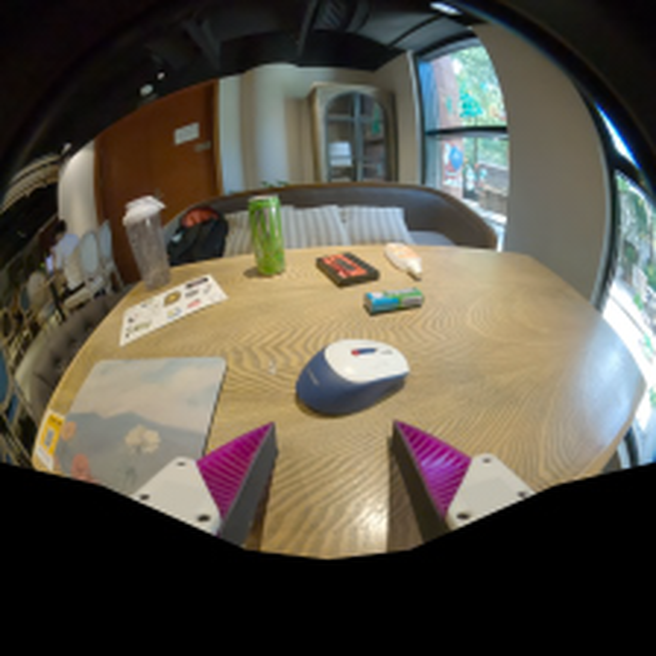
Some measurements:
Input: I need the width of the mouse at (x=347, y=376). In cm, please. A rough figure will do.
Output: 7cm.
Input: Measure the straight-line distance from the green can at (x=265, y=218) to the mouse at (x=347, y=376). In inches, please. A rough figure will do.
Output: 13in.
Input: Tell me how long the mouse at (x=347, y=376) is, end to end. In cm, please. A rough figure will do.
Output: 10cm.
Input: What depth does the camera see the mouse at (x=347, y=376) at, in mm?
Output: 218mm.
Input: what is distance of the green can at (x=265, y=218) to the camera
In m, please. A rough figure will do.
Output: 0.41m.
